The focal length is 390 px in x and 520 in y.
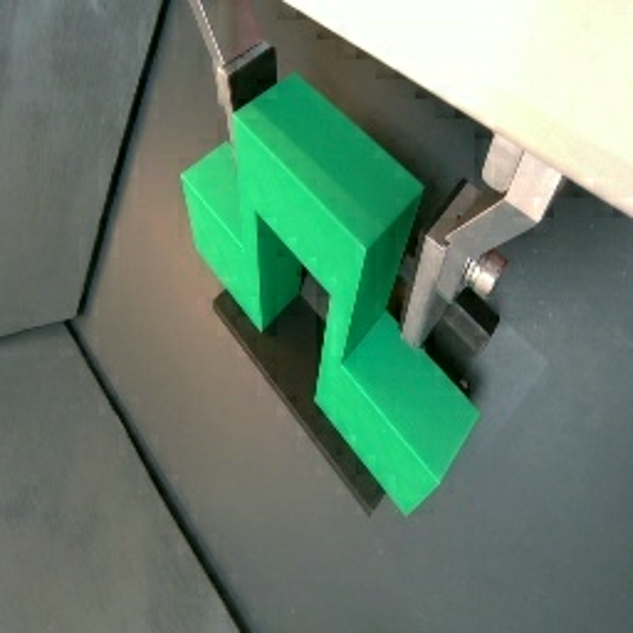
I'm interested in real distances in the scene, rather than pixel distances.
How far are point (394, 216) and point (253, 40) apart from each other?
73mm

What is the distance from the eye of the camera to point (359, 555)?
0.743 ft

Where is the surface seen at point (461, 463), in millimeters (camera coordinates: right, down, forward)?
(76, 56, 194)

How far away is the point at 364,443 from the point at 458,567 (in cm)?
7.9

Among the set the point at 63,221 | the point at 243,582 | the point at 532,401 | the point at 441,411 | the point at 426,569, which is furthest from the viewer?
the point at 63,221

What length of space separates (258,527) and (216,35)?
0.739 ft

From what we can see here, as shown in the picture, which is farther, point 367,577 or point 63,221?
point 63,221

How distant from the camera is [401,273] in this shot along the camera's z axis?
0.18m

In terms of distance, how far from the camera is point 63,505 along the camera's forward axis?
0.30 metres

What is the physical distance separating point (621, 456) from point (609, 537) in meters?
0.03

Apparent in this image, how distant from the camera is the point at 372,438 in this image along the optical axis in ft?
0.55

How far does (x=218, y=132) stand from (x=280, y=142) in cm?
14.6

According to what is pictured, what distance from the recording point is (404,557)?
213 mm

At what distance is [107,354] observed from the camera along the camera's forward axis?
1.104 ft

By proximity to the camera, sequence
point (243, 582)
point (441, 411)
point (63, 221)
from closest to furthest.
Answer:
point (441, 411) < point (243, 582) < point (63, 221)

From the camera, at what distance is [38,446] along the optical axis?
0.32 meters

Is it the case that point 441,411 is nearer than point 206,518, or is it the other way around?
point 441,411

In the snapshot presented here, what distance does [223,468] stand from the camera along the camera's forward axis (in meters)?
0.28

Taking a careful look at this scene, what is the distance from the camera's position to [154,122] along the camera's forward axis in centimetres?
28.6

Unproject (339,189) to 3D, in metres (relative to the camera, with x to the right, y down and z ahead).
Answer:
(0.010, -0.030, 0.121)

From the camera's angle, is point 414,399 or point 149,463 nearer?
point 414,399

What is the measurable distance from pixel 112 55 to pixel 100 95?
24mm

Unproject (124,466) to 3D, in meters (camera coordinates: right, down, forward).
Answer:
(-0.150, 0.091, 0.311)
